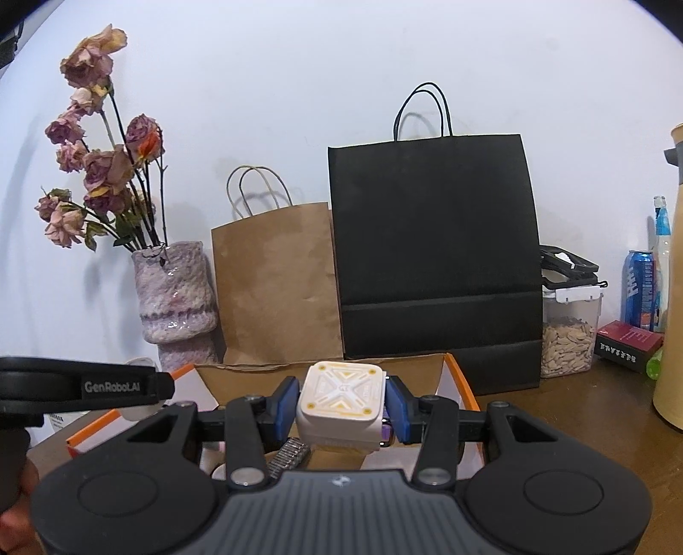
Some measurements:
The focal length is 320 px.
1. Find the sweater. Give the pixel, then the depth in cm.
I don't see the sweater anywhere in the frame.
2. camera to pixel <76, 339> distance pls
The range from the camera to pixel <76, 339> is 63.6 cm.
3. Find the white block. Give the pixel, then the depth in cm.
<341, 399>, 12.3 cm
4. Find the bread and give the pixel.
No bread in view, so I can't say.
